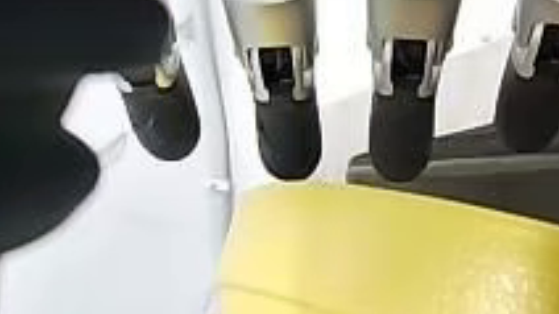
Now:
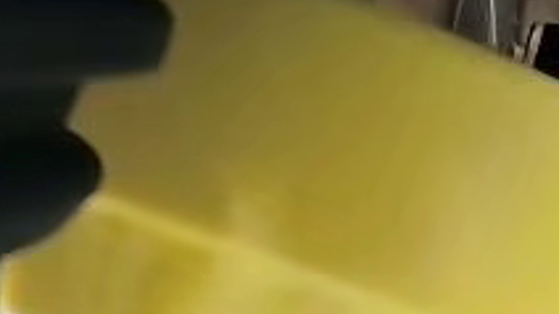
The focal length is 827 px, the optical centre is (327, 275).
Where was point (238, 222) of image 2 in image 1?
out of view
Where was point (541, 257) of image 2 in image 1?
out of view
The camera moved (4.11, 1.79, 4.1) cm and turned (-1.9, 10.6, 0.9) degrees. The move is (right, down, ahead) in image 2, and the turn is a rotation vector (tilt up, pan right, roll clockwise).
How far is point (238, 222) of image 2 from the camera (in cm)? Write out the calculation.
In image 1: out of view, so can't triangulate
Estimated depth ~ 9.2 cm
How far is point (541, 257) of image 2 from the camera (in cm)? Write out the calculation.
In image 1: out of view, so can't triangulate
Estimated depth ~ 10.0 cm
